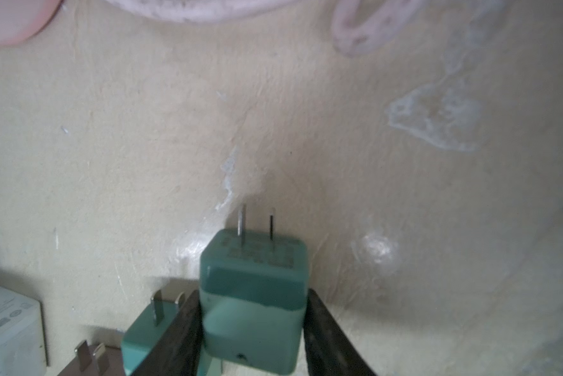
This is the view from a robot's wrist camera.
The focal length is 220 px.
Prompt: Where does the boxy mint green plug seen at column 254, row 266 sit relative to the end effector, in its frame, along all three axes in metres? Roughly is fine.
Response: left: 0.00, up: 0.03, back: 0.01

